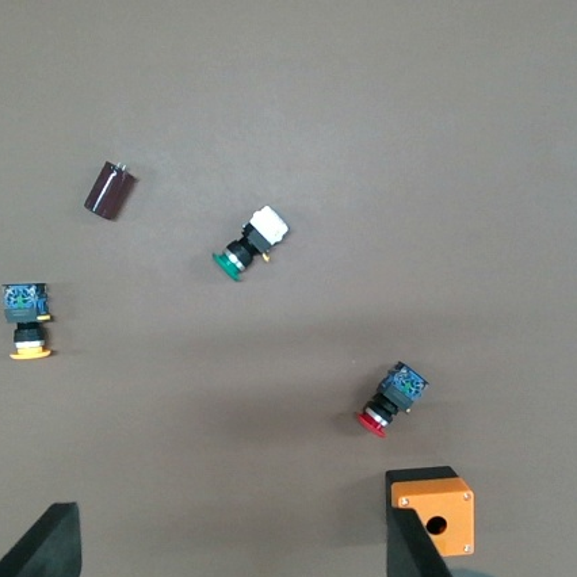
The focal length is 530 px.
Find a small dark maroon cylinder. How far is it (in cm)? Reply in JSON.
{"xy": [114, 183], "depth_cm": 51.5}
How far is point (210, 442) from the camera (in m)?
0.585
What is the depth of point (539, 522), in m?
0.603
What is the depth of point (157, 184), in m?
0.540
